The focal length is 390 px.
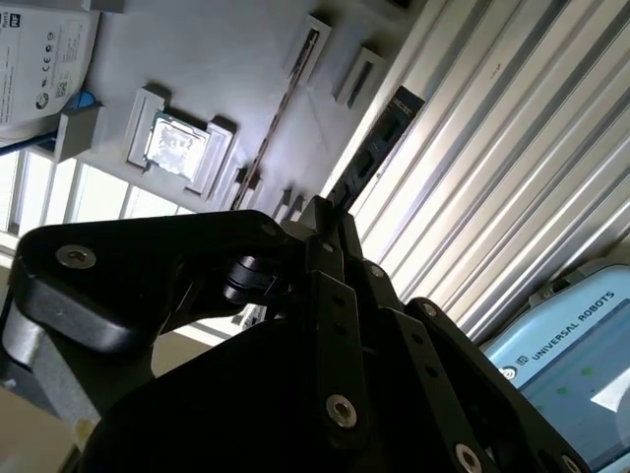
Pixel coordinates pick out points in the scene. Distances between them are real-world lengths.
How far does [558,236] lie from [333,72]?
0.219 meters

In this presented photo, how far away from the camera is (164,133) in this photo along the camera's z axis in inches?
10.07

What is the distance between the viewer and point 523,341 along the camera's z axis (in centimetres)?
31.2

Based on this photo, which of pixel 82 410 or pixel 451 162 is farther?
pixel 451 162

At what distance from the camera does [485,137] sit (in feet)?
0.892

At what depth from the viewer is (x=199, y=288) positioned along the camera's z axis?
3.82 inches

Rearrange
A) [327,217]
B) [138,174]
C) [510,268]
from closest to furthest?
[327,217] < [138,174] < [510,268]

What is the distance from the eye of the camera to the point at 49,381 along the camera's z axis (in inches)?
2.69

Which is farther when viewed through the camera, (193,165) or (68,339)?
(193,165)

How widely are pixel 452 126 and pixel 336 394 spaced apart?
24.6 cm

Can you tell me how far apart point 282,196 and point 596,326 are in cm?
26.8

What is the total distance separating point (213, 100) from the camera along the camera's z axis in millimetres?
255

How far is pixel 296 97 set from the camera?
25.4 cm

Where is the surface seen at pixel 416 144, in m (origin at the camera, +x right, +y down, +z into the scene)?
(0.073, -0.065, 0.275)

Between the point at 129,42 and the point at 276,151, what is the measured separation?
112 millimetres

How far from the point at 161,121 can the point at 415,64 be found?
16.9cm

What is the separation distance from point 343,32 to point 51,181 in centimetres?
24.1

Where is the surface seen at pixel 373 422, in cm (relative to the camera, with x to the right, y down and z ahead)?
(1.1, 3.3, 6.9)

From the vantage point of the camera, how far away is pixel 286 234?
0.116m

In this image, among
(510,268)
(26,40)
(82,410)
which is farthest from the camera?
(510,268)

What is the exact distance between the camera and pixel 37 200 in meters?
0.303

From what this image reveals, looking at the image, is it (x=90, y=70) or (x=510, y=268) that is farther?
(x=510, y=268)

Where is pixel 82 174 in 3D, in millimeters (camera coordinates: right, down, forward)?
(-175, -46, 291)
